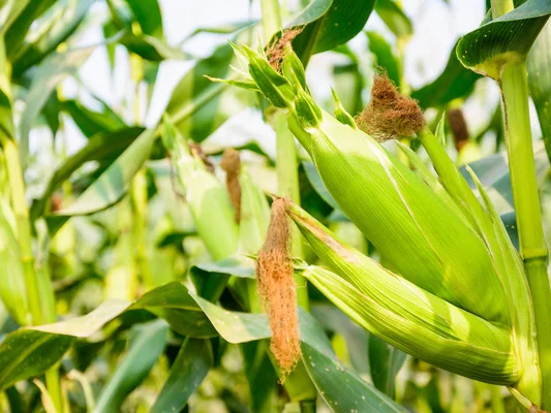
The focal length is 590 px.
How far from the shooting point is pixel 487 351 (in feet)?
1.77

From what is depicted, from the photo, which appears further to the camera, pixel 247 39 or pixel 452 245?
pixel 247 39

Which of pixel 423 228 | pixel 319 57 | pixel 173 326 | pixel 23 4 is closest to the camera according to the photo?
pixel 423 228

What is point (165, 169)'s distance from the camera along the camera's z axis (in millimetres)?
1552

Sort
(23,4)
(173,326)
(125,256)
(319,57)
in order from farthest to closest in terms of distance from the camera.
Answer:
(319,57), (125,256), (23,4), (173,326)

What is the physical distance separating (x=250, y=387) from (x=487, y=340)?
0.54 meters

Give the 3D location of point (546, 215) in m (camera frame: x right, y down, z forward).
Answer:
(1.01, 0.03, 2.23)

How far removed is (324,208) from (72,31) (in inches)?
26.4

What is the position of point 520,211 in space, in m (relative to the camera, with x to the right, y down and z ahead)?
(0.25, 0.00, 0.61)

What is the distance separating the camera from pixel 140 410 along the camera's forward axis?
1.53 metres

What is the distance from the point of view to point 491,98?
1866 millimetres

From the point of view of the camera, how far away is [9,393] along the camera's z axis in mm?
1224

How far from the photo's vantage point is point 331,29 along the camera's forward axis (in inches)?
35.1

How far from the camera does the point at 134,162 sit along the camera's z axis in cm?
110

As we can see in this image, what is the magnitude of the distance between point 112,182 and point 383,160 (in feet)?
2.06

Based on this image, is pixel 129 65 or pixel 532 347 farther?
pixel 129 65

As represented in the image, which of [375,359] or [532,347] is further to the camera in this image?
[375,359]

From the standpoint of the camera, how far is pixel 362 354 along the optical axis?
1148mm

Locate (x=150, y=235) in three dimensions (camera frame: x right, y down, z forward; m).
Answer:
(-0.36, 0.09, 1.72)

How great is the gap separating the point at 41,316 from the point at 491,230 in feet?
2.56

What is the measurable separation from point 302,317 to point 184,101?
23.6 inches

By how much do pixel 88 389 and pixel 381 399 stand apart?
590 millimetres

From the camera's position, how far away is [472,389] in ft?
4.99
